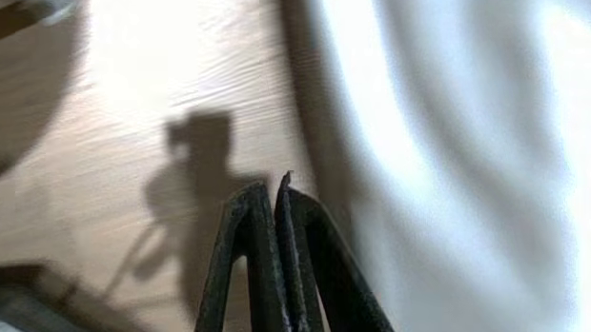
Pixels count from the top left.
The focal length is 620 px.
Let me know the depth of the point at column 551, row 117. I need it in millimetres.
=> 263 millimetres, roughly.
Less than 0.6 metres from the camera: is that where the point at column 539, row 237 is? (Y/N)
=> Y
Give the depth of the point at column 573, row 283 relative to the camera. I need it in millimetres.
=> About 270 millimetres.
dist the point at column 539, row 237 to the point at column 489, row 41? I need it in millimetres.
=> Estimated: 89 millimetres.
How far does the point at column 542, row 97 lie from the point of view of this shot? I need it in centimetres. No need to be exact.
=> 27 centimetres.
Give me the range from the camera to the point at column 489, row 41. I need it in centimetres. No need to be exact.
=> Close to 29 centimetres.
